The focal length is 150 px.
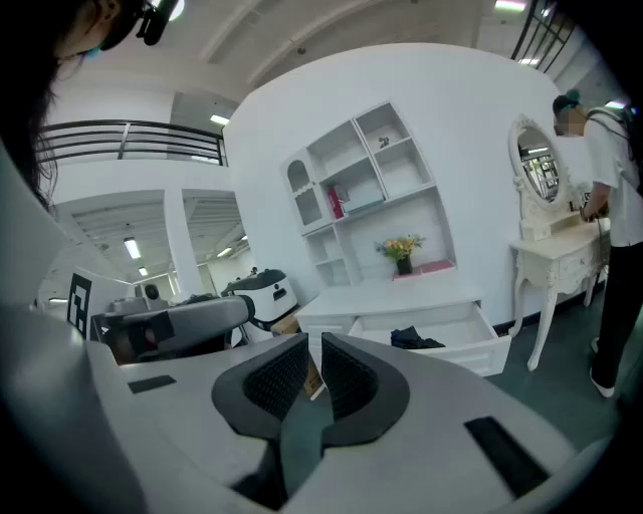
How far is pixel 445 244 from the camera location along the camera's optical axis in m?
0.865

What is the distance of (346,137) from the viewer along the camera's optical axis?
3.269ft

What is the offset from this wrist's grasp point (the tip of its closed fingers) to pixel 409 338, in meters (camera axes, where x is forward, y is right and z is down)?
(0.359, 0.329, 0.244)

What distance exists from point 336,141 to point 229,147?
1939mm

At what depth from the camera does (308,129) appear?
3.907 ft

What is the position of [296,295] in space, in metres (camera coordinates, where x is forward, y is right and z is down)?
(1.676, -0.267, 0.437)

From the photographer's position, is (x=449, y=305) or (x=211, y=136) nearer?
(x=449, y=305)

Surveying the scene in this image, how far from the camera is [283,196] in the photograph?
1.499 metres

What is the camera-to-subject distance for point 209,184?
1668 mm

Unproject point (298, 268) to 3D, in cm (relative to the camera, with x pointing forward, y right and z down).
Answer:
(158.6, -22.8, 12.1)

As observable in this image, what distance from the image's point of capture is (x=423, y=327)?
577 mm

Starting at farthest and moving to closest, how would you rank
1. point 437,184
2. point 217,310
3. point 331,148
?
point 331,148 > point 437,184 > point 217,310

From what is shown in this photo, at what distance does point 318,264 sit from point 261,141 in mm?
1657

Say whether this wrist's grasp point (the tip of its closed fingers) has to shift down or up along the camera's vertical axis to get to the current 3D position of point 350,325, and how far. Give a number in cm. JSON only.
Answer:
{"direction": "down", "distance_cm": 30.5}

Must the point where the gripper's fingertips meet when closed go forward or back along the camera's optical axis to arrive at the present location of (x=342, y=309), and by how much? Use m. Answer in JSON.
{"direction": "forward", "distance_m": 0.697}

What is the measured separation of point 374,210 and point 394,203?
154 millimetres

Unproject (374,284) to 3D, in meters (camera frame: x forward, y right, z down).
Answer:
(1.025, 0.378, 0.194)

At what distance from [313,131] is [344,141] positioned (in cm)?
37.2

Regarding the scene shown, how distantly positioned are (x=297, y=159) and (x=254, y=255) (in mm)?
1360

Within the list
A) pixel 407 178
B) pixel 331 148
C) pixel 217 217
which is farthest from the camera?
pixel 217 217

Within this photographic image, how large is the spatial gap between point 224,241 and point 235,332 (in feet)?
14.050

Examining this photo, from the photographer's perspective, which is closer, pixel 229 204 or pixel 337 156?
pixel 337 156

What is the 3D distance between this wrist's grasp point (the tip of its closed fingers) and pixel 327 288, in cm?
118.4

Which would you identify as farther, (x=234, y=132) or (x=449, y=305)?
(x=234, y=132)

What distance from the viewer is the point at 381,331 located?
0.677 meters

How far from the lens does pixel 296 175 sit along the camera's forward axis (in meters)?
1.164

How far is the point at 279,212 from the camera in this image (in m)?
1.571
